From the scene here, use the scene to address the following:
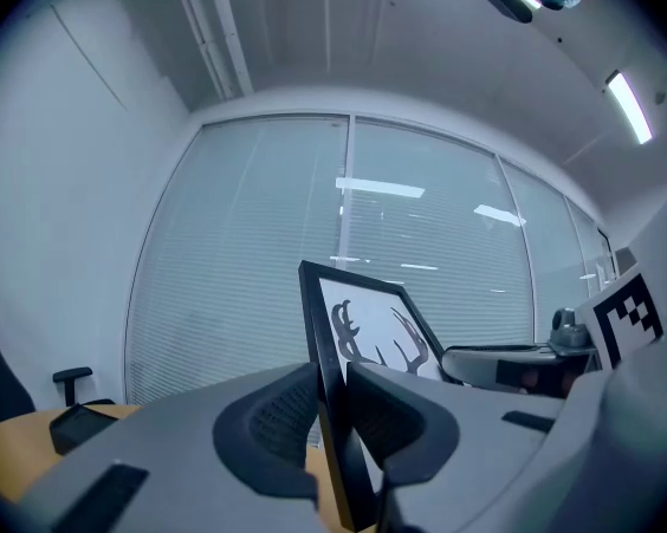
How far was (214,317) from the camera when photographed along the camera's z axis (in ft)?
2.272

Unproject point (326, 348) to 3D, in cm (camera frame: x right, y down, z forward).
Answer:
(-0.5, 5.8, 11.8)

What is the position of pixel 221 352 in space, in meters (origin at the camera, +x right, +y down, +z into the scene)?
(-0.487, 0.369, 0.652)

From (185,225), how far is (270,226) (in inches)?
20.37

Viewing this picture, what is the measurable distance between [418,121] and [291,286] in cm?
146.2

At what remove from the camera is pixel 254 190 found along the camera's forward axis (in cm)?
86.8

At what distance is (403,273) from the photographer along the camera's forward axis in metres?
0.762

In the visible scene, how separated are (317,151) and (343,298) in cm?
106.0

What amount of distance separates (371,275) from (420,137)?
3.528 feet

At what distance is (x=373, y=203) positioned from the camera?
0.854 meters

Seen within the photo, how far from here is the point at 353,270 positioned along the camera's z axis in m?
0.761

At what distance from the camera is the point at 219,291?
72.4cm

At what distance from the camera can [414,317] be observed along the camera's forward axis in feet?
0.593

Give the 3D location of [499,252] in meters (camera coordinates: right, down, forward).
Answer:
(0.954, -0.095, 0.810)

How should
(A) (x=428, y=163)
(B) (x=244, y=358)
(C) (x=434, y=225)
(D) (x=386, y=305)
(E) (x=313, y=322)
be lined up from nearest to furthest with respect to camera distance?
(E) (x=313, y=322)
(D) (x=386, y=305)
(B) (x=244, y=358)
(C) (x=434, y=225)
(A) (x=428, y=163)

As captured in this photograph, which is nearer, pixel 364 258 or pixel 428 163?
pixel 364 258

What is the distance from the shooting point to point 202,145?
98.4 centimetres

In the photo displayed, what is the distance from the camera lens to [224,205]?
0.844 m

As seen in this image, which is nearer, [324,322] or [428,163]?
[324,322]

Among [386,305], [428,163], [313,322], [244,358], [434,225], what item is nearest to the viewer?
[313,322]

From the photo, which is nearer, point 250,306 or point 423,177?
point 250,306

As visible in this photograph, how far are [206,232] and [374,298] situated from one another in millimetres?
955

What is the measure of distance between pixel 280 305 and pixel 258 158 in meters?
0.858
